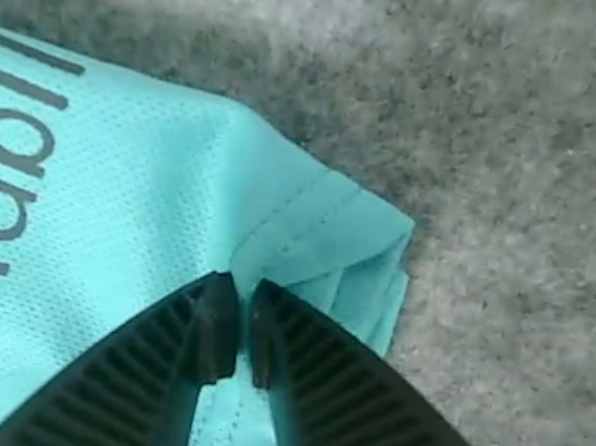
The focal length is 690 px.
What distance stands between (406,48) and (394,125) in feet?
0.051

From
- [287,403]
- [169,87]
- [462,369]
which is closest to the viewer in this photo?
[287,403]

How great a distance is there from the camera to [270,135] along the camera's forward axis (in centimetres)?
13.1

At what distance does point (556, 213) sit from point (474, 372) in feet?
0.137

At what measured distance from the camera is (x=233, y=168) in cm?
13.0

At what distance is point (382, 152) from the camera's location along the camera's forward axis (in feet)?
0.464

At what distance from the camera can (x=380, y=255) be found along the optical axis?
5.58 inches

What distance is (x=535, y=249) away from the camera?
150 millimetres

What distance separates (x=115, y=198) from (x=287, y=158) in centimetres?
3.4

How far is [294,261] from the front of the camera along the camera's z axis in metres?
0.138

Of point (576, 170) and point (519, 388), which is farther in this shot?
point (519, 388)

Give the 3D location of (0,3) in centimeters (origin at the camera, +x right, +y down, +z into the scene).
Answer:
(-5.6, -4.1, 12.8)

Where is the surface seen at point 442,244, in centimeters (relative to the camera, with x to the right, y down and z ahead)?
(3.1, 0.5, 15.0)

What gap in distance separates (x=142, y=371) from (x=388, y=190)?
64mm

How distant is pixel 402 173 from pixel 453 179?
1.1 centimetres

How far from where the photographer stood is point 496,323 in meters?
0.158

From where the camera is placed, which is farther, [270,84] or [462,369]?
[462,369]

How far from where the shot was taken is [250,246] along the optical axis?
0.136 metres

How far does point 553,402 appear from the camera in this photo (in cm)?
16.6

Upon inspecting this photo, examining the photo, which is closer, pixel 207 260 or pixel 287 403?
pixel 287 403

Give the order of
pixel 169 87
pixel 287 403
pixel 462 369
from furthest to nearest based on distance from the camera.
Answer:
pixel 462 369 → pixel 169 87 → pixel 287 403

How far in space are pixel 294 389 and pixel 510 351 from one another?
7.6 centimetres

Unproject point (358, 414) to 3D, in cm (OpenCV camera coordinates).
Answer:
(0.8, 2.6, 9.7)
